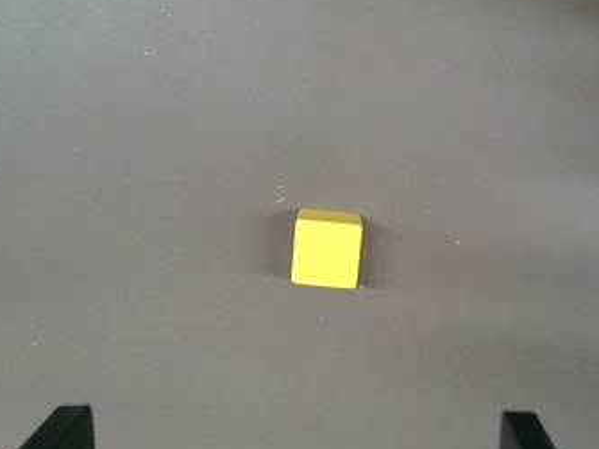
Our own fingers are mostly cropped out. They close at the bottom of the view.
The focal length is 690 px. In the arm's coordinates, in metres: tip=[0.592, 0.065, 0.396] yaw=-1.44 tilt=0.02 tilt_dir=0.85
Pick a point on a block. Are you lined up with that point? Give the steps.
Block: at (324, 249)
Where the gripper would land: (337, 200)
Offset right in the image ≈ -0.009 m
Offset up in the image ≈ -0.031 m
Image right, in the arm's axes = (cos(yaw), sin(yaw)) = (cos(-1.44), sin(-1.44)) = (0.130, -0.991)
Image up, in the arm's axes = (-sin(yaw), cos(yaw)) = (0.991, 0.130)
Move = offset right × image right + offset up × image up = -0.009 × (0.130, -0.991) + (-0.031) × (0.991, 0.130) = (-0.032, 0.005) m
Target = tip + move = (0.592, 0.065) + (-0.032, 0.005) = (0.560, 0.070) m
Distance to move = √((-0.032)² + 0.005²) = 0.032 m
Lined up (within 0.02 m)? 0.032 ≥ 0.02, so no
